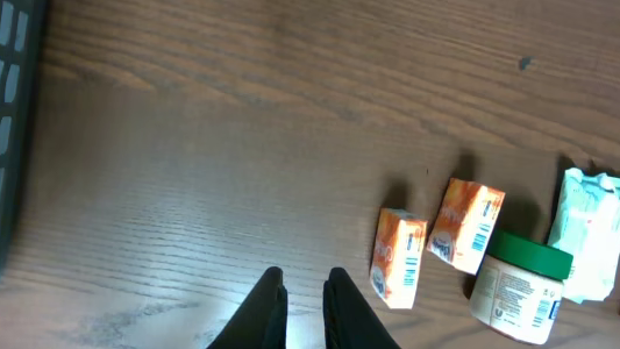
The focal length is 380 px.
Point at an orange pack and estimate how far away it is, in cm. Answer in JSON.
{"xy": [474, 200], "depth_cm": 31.7}
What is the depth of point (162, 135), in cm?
32.4
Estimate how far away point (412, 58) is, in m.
0.354
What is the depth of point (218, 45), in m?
0.327
